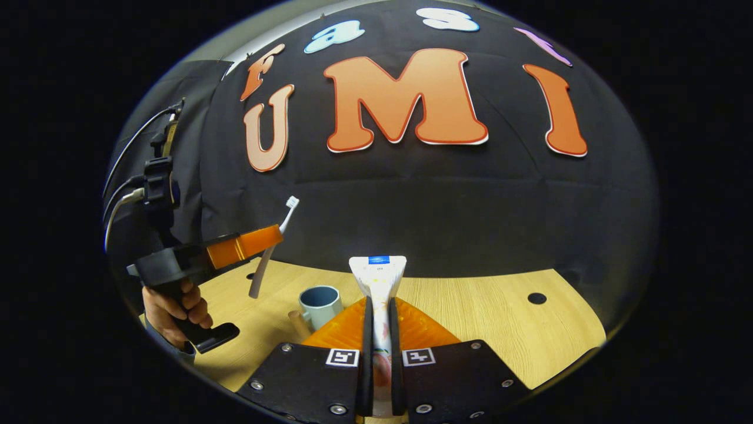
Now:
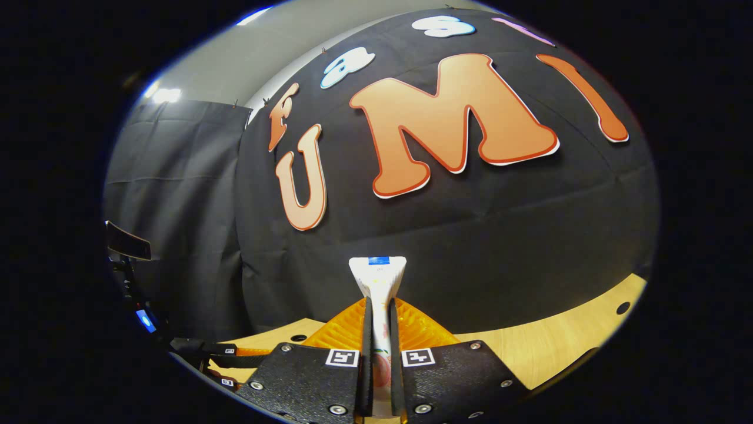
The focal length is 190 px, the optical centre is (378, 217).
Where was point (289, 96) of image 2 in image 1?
[272, 55]
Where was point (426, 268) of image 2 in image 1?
[358, 210]
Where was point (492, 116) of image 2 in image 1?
[437, 105]
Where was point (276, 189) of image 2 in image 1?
[241, 134]
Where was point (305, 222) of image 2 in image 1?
[265, 165]
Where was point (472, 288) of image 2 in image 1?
[390, 230]
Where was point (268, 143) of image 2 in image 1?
[241, 94]
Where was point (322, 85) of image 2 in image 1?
[306, 49]
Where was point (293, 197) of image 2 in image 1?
[257, 142]
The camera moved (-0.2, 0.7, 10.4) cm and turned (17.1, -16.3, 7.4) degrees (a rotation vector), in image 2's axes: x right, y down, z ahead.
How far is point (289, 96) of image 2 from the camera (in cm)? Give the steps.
Match in image 1: (272, 55)
Lens distortion: too large to triangulate
Estimated depth ≈ 57.2 cm
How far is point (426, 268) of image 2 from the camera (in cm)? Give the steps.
Match in image 1: (358, 210)
Lens distortion: too large to triangulate
Estimated depth ≈ 31.6 cm
